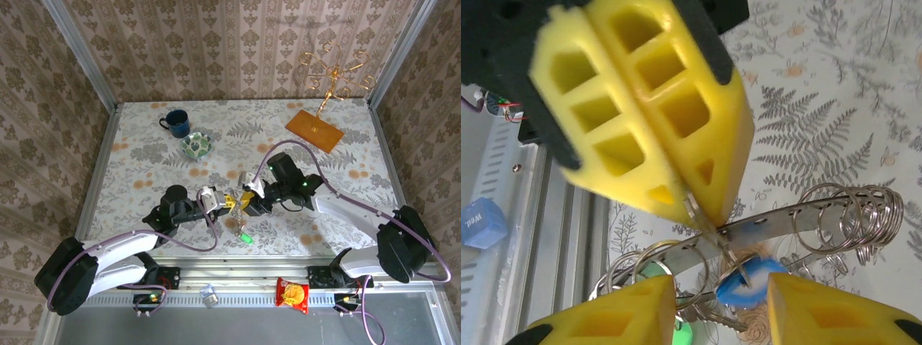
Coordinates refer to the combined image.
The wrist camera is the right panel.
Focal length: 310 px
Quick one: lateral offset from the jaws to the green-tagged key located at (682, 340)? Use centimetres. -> 2.4 centimetres to the left
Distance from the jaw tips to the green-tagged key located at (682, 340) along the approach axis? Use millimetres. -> 70 millimetres
